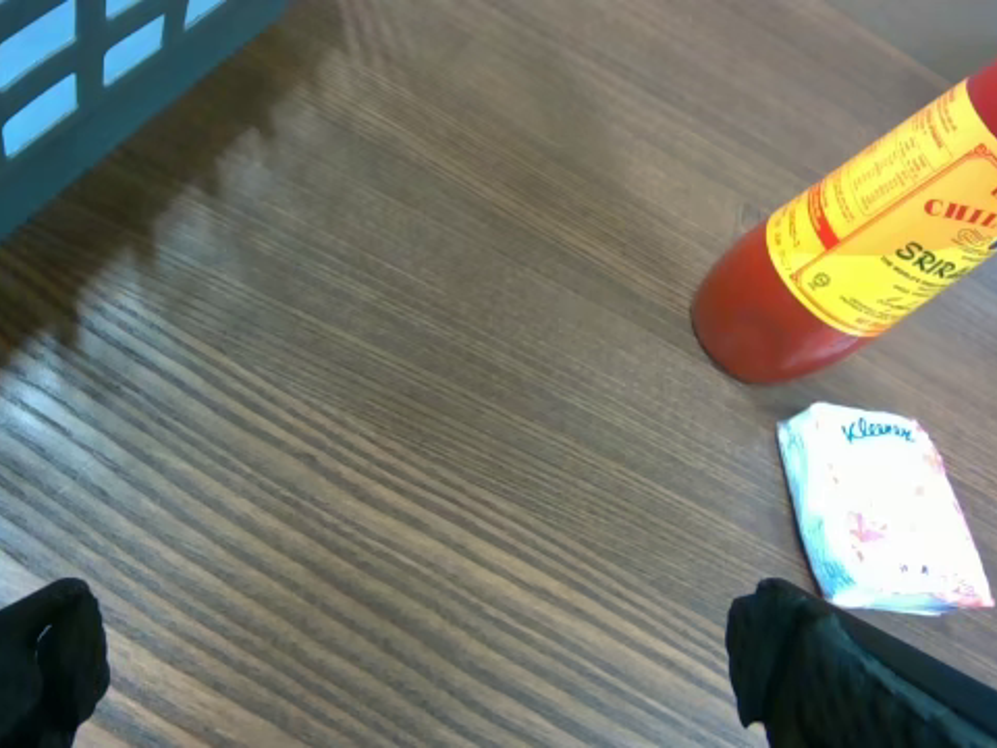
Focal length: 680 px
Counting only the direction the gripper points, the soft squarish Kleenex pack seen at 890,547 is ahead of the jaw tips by 4.5 inches.
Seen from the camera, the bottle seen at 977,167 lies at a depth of 7.5 inches.
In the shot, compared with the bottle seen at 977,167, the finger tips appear lower.
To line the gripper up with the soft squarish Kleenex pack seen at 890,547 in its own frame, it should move 6.4 inches right and 3.3 inches down.
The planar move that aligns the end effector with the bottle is 6.2 inches right and 1.6 inches up.
